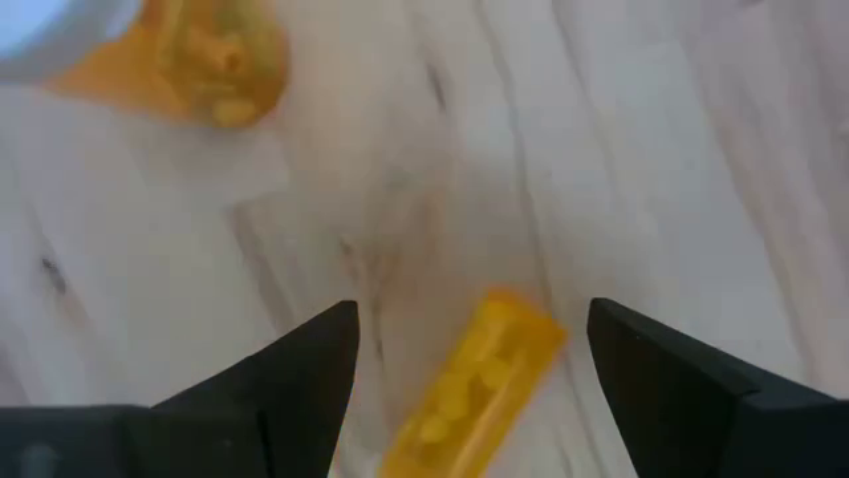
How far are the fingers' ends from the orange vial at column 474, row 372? approx. 0.6 in
